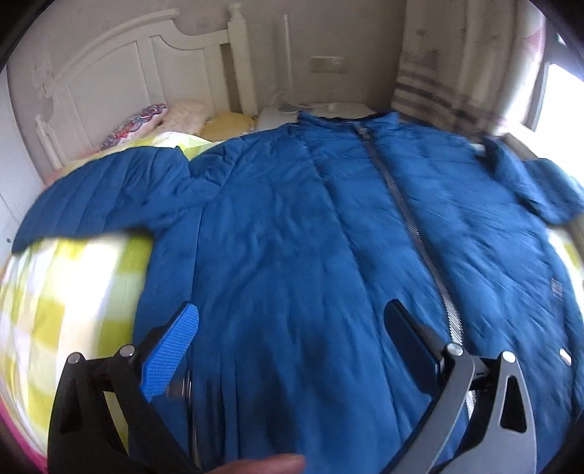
How far is it from point (218, 302) over to the blue padded jacket near (292, 219)?
A) 66 mm
B) 26 mm
C) 41 mm
D) 106 mm
D)
How distant is point (187, 138) from point (361, 358)?
A) 445 mm
B) 851 mm
C) 233 mm
A)
Of the blue padded jacket near (292, 219) and point (361, 358), which is a longer way from the camera?
A) the blue padded jacket near (292, 219)
B) point (361, 358)
A)
As seen in the photo, which lies farther from the camera: point (187, 138) or point (125, 302)?
A) point (125, 302)
B) point (187, 138)
B)
Depth estimate for point (218, 302), please.
A) 81 mm
B) 159 mm
C) 607 mm
D) 311 mm
B)
